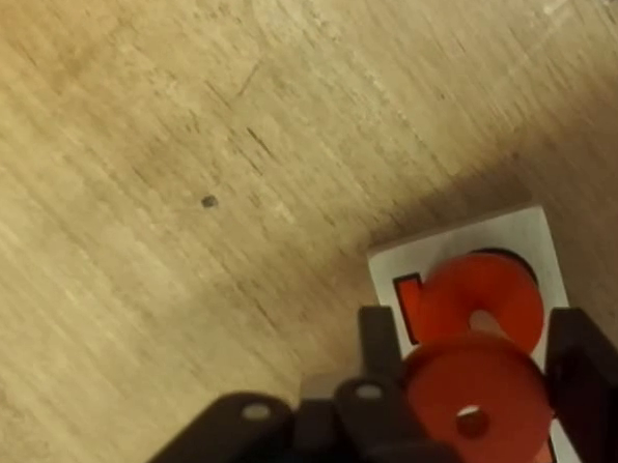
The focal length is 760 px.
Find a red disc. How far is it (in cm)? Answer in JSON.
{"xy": [474, 379], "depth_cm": 15.7}
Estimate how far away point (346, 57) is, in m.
0.223
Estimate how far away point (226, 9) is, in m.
0.221
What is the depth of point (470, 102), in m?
0.225
